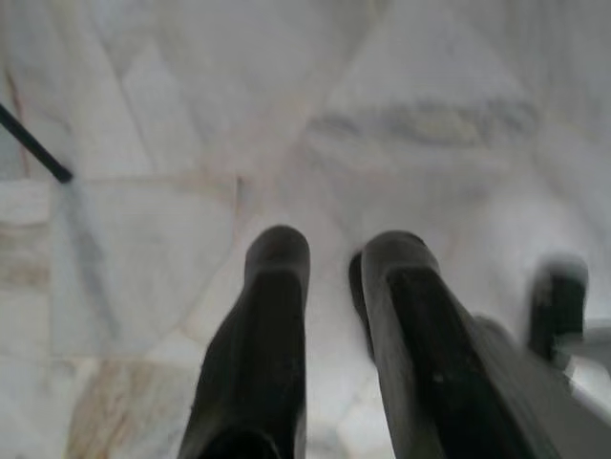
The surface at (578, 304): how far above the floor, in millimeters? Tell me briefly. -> It's 51 mm up.
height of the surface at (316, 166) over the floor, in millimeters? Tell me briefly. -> It's 0 mm up.
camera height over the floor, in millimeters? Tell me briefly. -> It's 635 mm up.
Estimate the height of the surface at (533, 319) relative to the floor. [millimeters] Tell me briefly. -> It's 15 mm up.
